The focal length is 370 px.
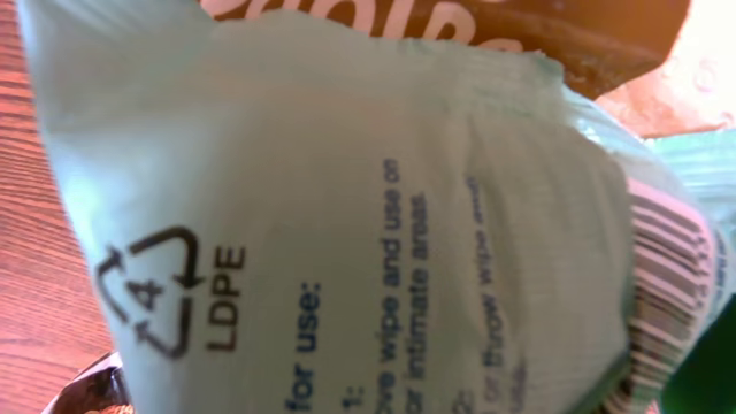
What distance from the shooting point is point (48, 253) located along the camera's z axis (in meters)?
0.209

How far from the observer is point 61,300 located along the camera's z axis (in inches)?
8.61

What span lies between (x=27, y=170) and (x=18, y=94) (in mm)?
39

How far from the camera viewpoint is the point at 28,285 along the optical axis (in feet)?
0.720

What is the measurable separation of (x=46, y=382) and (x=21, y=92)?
18.9cm

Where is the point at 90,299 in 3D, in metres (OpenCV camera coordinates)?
(-0.161, 0.053, 0.214)

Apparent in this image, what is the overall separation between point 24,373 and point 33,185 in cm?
14.1

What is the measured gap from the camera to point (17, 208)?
0.203 metres

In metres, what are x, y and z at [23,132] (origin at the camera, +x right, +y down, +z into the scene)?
(-0.176, -0.038, 0.188)

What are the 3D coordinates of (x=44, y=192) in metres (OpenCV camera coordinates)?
(-0.173, -0.008, 0.197)

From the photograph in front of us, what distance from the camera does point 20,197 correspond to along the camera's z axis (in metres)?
0.201

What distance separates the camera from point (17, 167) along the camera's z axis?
0.195 m

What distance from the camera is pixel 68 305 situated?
219mm

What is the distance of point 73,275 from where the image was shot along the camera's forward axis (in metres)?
0.211

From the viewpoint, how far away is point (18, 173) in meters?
0.196
